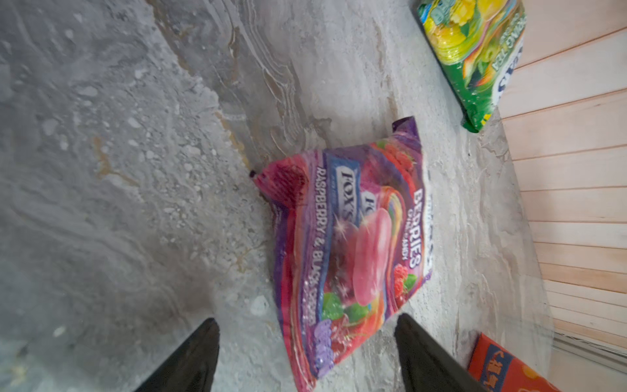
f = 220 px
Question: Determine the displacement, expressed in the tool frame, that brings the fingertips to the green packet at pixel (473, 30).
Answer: You'd move 15.3 centimetres right, 12.9 centimetres up and 17.9 centimetres forward.

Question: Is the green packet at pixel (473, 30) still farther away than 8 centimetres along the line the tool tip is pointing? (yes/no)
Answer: Yes.

